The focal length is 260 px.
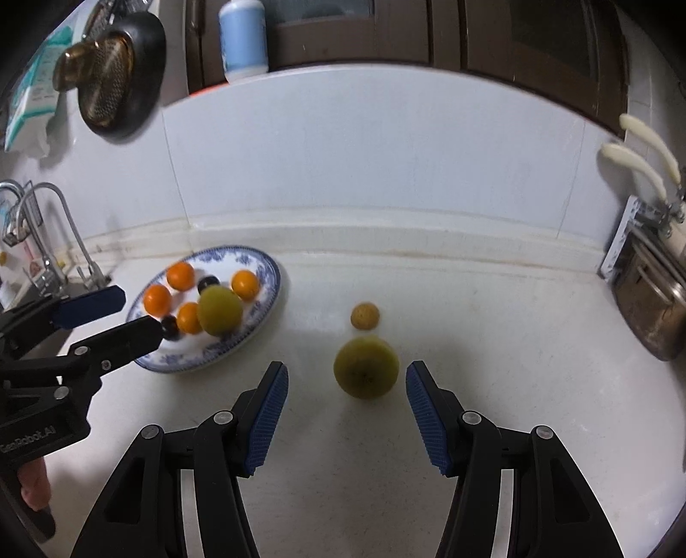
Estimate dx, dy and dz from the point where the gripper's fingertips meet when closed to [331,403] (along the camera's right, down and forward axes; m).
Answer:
(-0.014, 0.049, 0.067)

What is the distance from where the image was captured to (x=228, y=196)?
0.325 meters

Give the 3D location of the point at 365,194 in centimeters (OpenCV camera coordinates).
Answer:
(2.2, -12.5, 31.1)

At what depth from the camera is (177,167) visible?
0.958 ft

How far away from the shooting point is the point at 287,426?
0.180 meters

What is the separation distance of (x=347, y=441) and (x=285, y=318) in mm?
142

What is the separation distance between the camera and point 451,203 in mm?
304

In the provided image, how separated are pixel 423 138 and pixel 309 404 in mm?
296

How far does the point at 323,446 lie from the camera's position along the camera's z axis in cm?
16.9

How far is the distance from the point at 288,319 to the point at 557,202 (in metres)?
0.392

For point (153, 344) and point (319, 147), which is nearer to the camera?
point (153, 344)

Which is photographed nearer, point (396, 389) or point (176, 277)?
point (396, 389)

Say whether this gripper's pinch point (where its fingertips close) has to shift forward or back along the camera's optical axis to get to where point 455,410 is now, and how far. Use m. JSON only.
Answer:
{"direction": "back", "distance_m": 0.050}

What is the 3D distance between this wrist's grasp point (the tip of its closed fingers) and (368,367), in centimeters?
5.1

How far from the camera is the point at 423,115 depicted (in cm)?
23.6

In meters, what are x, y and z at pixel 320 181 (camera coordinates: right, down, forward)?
(-0.033, -0.140, 0.306)

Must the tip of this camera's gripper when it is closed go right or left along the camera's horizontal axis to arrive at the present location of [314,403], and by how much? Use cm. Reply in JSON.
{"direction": "left", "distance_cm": 2.7}

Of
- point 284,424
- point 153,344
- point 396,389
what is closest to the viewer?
point 153,344

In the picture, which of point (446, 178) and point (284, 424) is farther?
point (446, 178)

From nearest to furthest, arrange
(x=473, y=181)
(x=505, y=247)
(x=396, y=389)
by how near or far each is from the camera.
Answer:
(x=396, y=389), (x=473, y=181), (x=505, y=247)

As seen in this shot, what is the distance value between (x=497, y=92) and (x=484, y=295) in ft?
0.809

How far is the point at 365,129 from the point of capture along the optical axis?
10.10 inches

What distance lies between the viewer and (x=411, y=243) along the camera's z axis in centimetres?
33.3

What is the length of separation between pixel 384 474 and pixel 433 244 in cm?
27.5

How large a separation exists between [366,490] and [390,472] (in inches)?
0.83

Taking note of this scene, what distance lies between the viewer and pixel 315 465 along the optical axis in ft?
0.515

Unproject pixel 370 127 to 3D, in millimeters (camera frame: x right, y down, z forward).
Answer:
(26, -189, 255)
